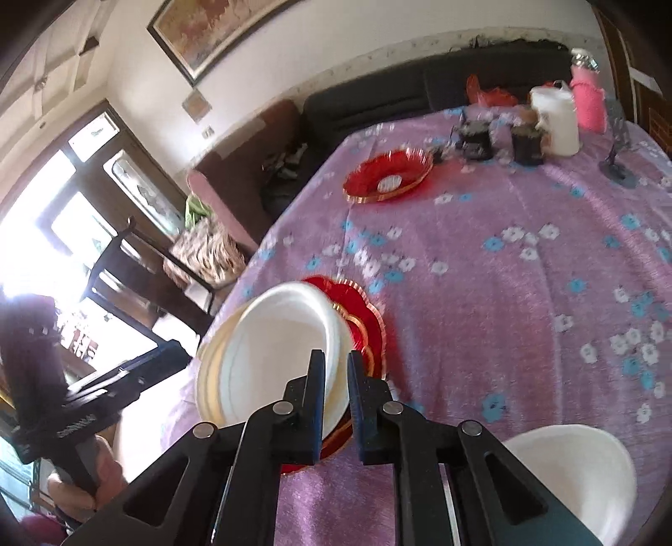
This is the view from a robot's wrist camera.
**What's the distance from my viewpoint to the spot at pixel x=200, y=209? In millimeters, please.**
The spot at pixel x=200, y=209 sits about 2297 mm away.

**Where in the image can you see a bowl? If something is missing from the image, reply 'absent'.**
x=273, y=348

